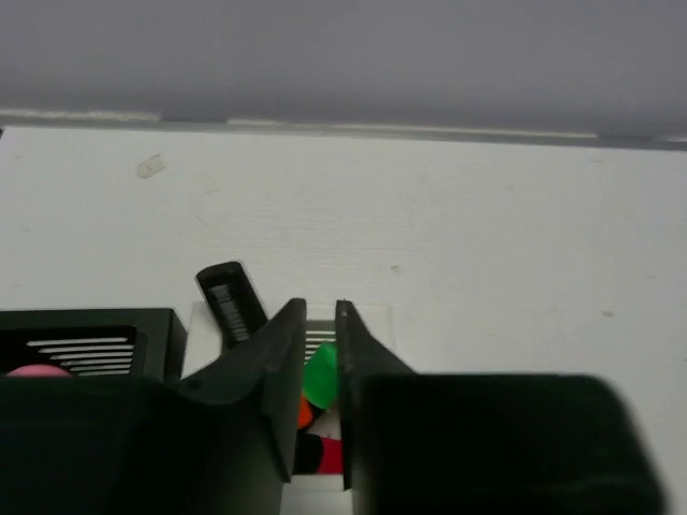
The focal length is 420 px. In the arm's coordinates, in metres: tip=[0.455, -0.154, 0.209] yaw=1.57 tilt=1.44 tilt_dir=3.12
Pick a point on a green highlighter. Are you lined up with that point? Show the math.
Green highlighter: pixel (320, 388)
Spot straight below the gripper: (293, 421)
Error right in the picture ≈ 0.011 m
Error up in the picture ≈ 0.001 m
Picture right, in the arm's axes = (cos(yaw), sin(yaw)) = (cos(1.57), sin(1.57)) = (0.001, 1.000)
Picture up, in the arm's axes = (-sin(yaw), cos(yaw)) = (-1.000, 0.001)
Move = error right × picture right + error up × picture up = 0.011 × (0.001, 1.000) + 0.001 × (-1.000, 0.001) = (-0.001, 0.011) m
New position = tip + move = (0.455, -0.154) + (-0.001, 0.011) = (0.454, -0.143) m
Length of the move = √((-0.001)² + 0.011²) = 0.011 m
Lined up (within 0.02 m)? 0.011 < 0.02, so yes
